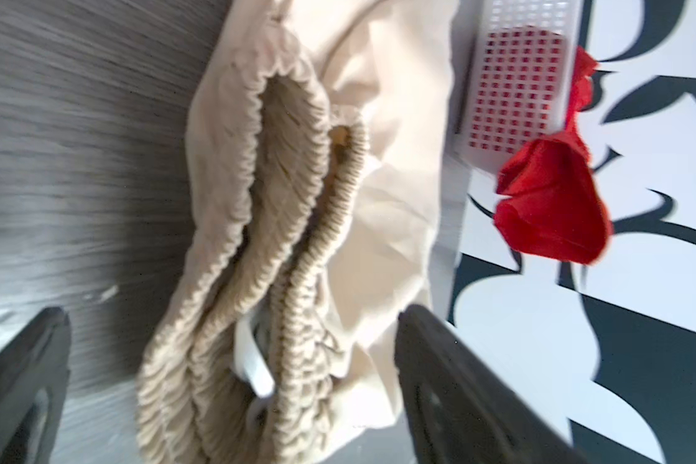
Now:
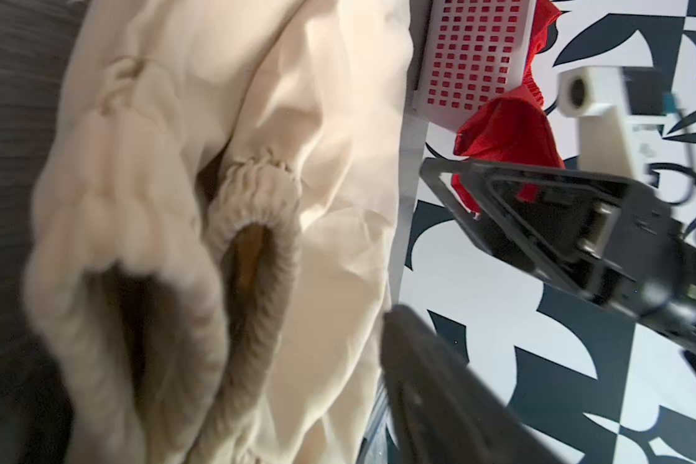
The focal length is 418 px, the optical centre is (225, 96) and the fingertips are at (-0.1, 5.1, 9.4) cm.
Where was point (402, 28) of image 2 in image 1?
[443, 56]
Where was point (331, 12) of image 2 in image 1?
[387, 19]
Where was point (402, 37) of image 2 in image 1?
[443, 63]
